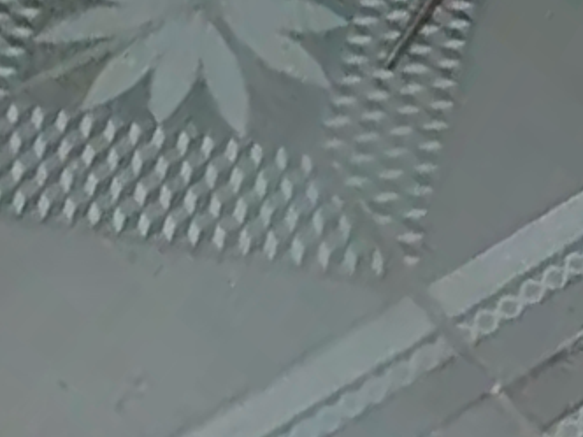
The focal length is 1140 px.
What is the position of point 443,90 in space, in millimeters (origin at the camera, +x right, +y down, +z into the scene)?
(87, -73, 649)

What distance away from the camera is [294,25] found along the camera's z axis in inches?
26.78

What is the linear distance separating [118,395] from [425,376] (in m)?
0.16

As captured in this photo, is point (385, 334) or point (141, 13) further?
point (141, 13)

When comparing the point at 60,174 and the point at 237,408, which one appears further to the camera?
the point at 60,174

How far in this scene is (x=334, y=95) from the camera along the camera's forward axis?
660 millimetres

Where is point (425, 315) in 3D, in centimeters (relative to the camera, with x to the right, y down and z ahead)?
(7.0, 5.0, 58.9)

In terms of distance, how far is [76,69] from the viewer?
0.68 metres

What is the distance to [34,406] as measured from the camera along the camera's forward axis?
0.59m

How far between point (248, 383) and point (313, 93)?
0.18 meters

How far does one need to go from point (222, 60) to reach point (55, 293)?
16.7cm

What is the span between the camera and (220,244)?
0.62m

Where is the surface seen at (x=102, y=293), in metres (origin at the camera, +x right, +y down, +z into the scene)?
(-0.099, 0.040, 0.613)

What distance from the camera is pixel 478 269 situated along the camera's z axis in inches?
23.50

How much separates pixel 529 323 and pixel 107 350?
219 mm

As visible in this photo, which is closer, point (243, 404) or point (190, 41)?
point (243, 404)

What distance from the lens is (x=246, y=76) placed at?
26.34 inches

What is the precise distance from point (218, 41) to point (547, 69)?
197mm

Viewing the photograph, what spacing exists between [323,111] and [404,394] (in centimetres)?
17.7

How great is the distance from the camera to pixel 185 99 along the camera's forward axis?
0.66 m

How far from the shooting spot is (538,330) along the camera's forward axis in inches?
22.82
